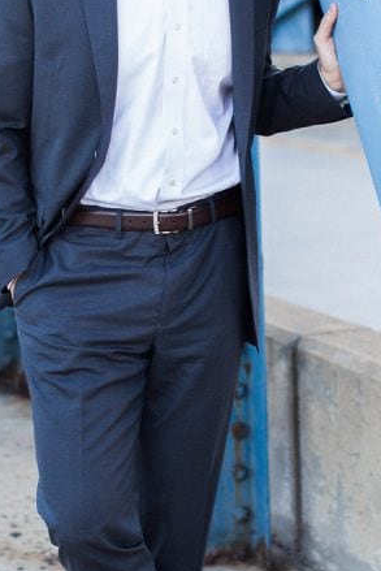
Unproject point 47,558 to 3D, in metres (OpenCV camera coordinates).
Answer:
(-0.40, 0.76, 4.87)

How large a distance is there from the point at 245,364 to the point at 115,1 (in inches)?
63.1

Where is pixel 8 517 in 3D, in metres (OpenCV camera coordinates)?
(-0.55, 0.69, 5.22)

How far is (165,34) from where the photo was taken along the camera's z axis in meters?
3.23

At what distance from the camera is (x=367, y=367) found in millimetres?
4362

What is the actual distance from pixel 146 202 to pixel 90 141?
16cm

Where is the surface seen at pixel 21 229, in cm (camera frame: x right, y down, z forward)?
(-31, -10, 322)

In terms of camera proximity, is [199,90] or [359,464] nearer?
[199,90]

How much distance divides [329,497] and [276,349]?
17.4 inches

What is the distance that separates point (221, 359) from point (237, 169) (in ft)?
1.22

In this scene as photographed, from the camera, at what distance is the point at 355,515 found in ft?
14.5

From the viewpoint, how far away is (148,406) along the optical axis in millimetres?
3373

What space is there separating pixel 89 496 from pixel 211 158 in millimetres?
680

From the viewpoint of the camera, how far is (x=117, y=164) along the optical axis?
3251mm

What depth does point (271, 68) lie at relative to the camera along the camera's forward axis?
3.55 m

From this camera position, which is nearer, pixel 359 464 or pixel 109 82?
pixel 109 82

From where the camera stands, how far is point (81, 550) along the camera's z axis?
3.16 metres

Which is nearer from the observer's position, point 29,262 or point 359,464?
point 29,262

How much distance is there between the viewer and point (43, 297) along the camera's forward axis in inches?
128

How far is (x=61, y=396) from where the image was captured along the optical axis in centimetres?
321

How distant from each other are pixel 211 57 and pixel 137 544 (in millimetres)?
920
